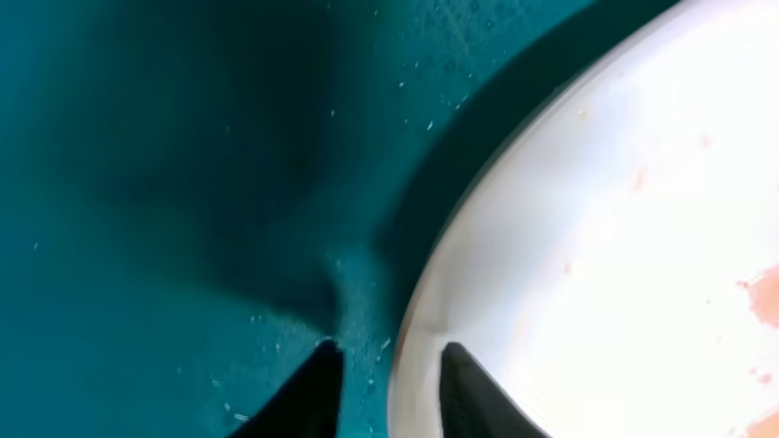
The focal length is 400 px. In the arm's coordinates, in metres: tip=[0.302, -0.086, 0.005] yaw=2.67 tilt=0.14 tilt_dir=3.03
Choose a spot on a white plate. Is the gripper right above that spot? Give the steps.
White plate: at (599, 284)
Going straight down, the gripper lands at: (383, 336)
Gap right in the picture ≈ 0.055 m
Gap up in the picture ≈ 0.015 m
Picture right, in the arm's axes = (cos(yaw), sin(yaw)) = (cos(2.67), sin(2.67)) = (-0.891, 0.454)
Picture up, in the arm's axes = (-sin(yaw), cos(yaw)) = (-0.454, -0.891)
Move = gap right · picture right + gap up · picture up = 0.055 · (-0.891, 0.454) + 0.015 · (-0.454, -0.891) = (-0.056, 0.012) m
Target = tip + move = (0.302, -0.086) + (-0.056, 0.012) = (0.246, -0.074) m
Length of the move = √((-0.056)² + 0.012²) = 0.057 m
Lined up (within 0.02 m)? 0.057 ≥ 0.02, so no
